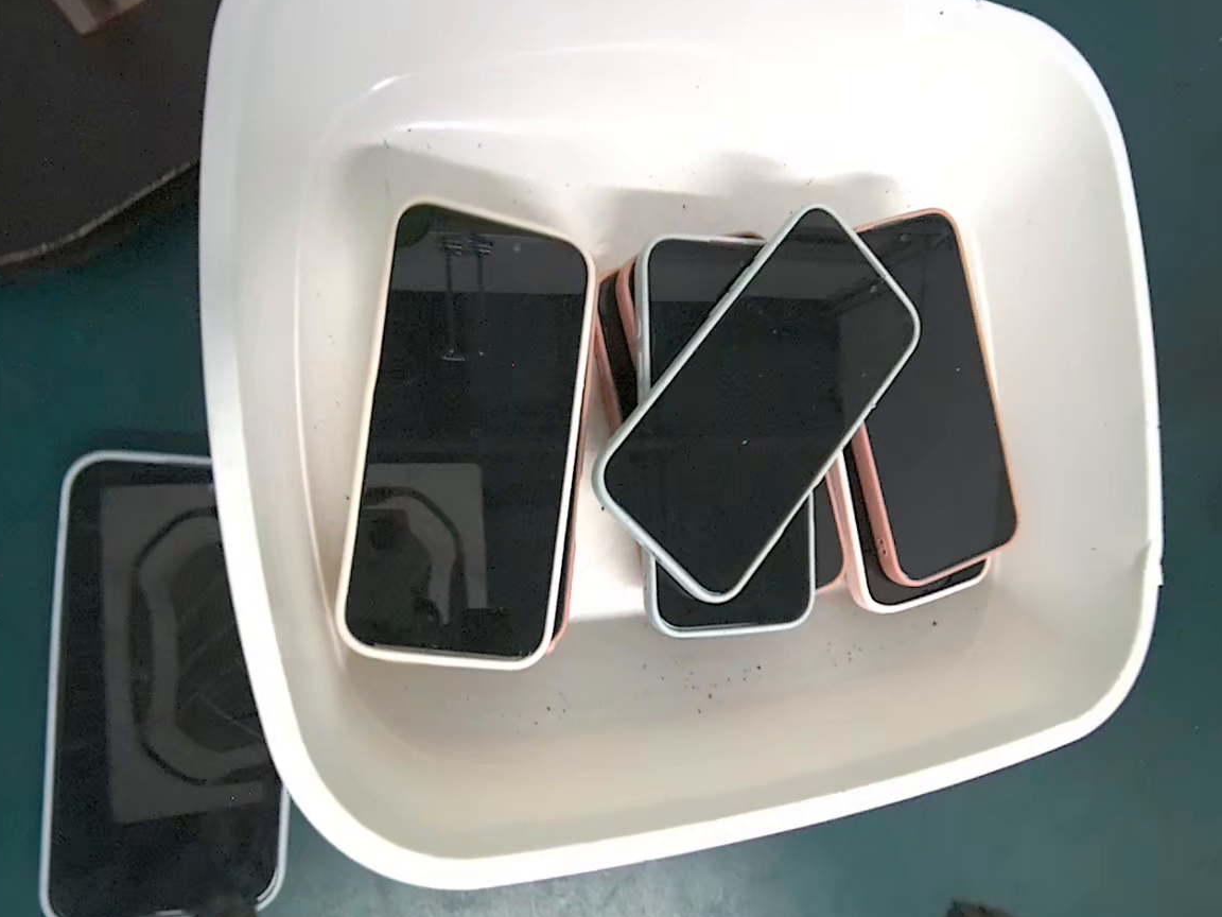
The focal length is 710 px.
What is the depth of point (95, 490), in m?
0.242
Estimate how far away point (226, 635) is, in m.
0.253
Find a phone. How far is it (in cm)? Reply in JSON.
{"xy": [476, 390], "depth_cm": 24.9}
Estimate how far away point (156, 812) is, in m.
0.246
